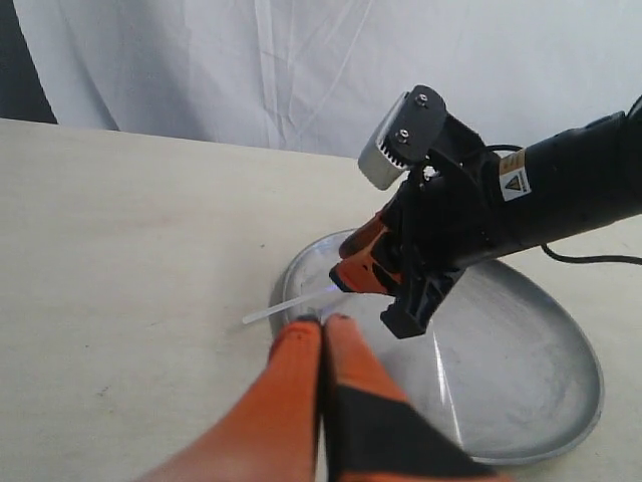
The range from the camera to the stick at (286, 305) is 38.9cm.
The range from the camera to pixel (232, 148) is 67.1cm.
The range from the camera to pixel (298, 439) is 6.8cm.
The range from the camera to the plate at (521, 383) is 38.2cm.
The range from the camera to pixel (632, 333) is 46.8cm.
The range from the camera to pixel (272, 253) is 47.8cm.
